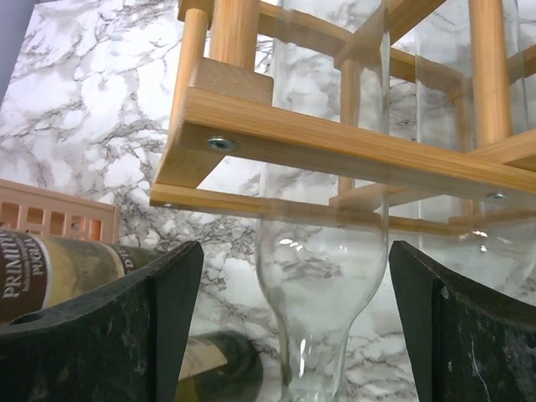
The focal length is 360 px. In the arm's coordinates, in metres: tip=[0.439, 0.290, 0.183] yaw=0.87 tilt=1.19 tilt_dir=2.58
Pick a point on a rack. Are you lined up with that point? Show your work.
Rack: pixel (225, 121)
Where the gripper would land, going straight down: (297, 249)
Gap right in the image ≈ 0.011 m (measured in the arm's xy plane; from this camera angle, the point appears left of the landing spot)
Gap up in the image ≈ 0.017 m
Image right, in the arm's axes = (cos(yaw), sin(yaw)) = (cos(0.87), sin(0.87)) = (0.645, 0.764)
Image up, in the arm's axes = (-sin(yaw), cos(yaw)) = (-0.764, 0.645)
Move = gap right × image right + gap up × image up = 0.011 × (0.645, 0.764) + 0.017 × (-0.764, 0.645) = (-0.006, 0.019) m
New position = tip + move = (0.439, 0.290) + (-0.006, 0.019) = (0.433, 0.309) m
Distance to move = √((-0.006)² + 0.019²) = 0.01992 m
Lined up (within 0.02 m)? 0.01992 < 0.02, so yes
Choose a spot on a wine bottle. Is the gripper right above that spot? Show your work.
Wine bottle: pixel (223, 368)
Where the gripper would land, going straight down: (297, 249)
Gap right in the image ≈ -0.102 m
Gap up in the image ≈ -0.065 m
Image right, in the arm's axes = (cos(yaw), sin(yaw)) = (cos(0.87), sin(0.87)) = (0.645, 0.764)
Image up, in the arm's axes = (-sin(yaw), cos(yaw)) = (-0.764, 0.645)
Move = gap right × image right + gap up × image up = -0.102 × (0.645, 0.764) + (-0.065) × (-0.764, 0.645) = (-0.016, -0.120) m
New position = tip + move = (0.439, 0.290) + (-0.016, -0.120) = (0.423, 0.170) m
Distance to move = √((-0.016)² + (-0.120)²) = 0.121 m
Lined up (within 0.02 m)? 0.121 ≥ 0.02, so no
